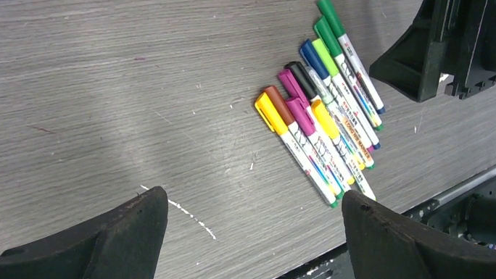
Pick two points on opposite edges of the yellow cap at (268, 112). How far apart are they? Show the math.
Actual size ≈ 4.1 cm
Opposite edges: (259, 97), (282, 134)
Apparent size = √((282 - 259)² + (134 - 97)²) = 44 px
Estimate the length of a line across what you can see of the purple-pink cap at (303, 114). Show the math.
Actual size ≈ 4.0 cm
Opposite edges: (293, 97), (314, 132)
Apparent size = √((314 - 293)² + (132 - 97)²) = 41 px
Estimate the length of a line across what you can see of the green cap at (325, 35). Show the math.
Actual size ≈ 3.8 cm
Opposite edges: (318, 21), (336, 55)
Apparent size = √((336 - 318)² + (55 - 21)²) = 38 px
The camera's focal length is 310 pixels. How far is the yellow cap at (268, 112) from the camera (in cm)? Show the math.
Depth = focal length × actual size / apparent size = 310 × 4.1 / 44 = 28.9 cm
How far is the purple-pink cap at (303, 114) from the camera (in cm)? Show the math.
Depth = focal length × actual size / apparent size = 310 × 4.0 / 41 = 30.2 cm
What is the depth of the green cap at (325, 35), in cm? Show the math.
Depth = focal length × actual size / apparent size = 310 × 3.8 / 38 = 31.0 cm
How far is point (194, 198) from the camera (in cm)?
26.8
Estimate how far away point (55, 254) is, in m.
0.072
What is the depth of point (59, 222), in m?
0.223
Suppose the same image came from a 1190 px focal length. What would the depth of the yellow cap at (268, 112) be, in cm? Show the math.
Depth = focal length × actual size / apparent size = 1190 × 4.1 / 44 = 110.9 cm
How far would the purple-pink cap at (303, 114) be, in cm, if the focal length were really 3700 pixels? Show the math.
Depth = focal length × actual size / apparent size = 3700 × 4.0 / 41 = 361.0 cm
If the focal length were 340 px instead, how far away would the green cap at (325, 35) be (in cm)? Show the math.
Depth = focal length × actual size / apparent size = 340 × 3.8 / 38 = 34.0 cm
